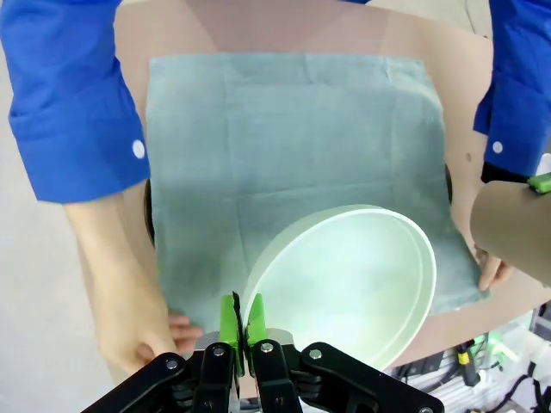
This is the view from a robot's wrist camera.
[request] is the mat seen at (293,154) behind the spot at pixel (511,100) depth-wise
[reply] yes
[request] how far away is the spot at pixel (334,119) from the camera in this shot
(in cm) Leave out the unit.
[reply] 39.4
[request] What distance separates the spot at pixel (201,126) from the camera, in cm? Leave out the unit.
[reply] 36.9
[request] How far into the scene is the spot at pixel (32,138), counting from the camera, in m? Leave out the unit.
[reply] 0.160
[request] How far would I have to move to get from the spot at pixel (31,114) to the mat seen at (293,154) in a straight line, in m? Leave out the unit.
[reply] 0.303
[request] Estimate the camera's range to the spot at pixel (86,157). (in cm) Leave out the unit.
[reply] 17.9
